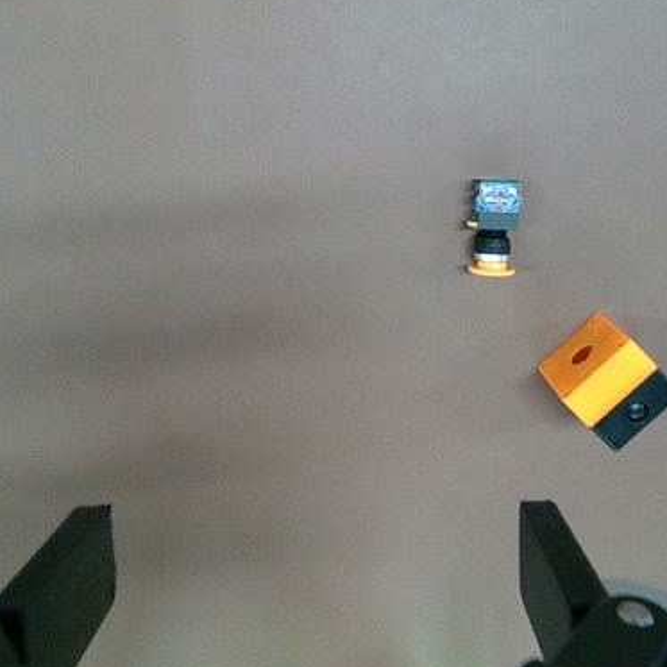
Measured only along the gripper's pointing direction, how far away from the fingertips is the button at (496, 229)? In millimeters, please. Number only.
404
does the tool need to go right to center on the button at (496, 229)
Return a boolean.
true
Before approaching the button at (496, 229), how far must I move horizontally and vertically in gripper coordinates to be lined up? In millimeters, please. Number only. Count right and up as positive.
[123, 41]
